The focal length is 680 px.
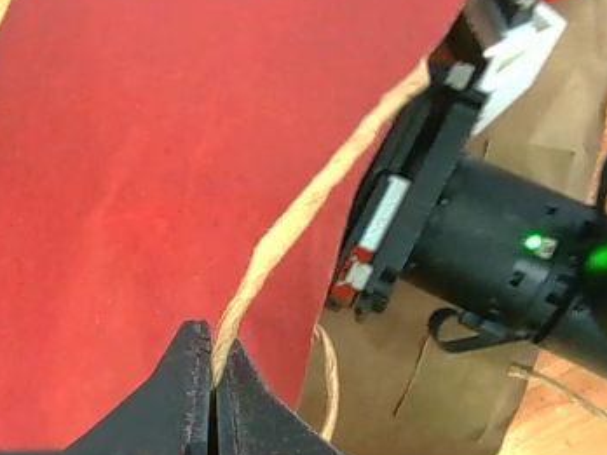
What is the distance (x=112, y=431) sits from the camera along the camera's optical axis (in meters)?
0.09

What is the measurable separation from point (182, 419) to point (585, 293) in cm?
17.5

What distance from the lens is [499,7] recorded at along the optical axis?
0.27 meters

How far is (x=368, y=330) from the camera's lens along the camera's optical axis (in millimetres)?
313

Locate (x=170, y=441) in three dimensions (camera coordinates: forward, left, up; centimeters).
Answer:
(8.2, 1.7, -2.7)

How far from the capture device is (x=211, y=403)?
100 millimetres

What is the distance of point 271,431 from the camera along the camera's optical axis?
0.09 meters

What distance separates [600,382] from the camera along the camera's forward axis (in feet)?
1.26

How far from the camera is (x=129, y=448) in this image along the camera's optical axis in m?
0.08

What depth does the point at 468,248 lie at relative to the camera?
0.824 feet

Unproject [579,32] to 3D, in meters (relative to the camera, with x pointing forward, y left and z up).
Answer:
(0.332, -0.125, 0.089)

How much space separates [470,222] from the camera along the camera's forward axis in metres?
0.25

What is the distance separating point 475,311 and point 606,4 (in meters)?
0.16

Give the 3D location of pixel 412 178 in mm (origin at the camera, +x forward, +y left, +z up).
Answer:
(250, -38, 17)
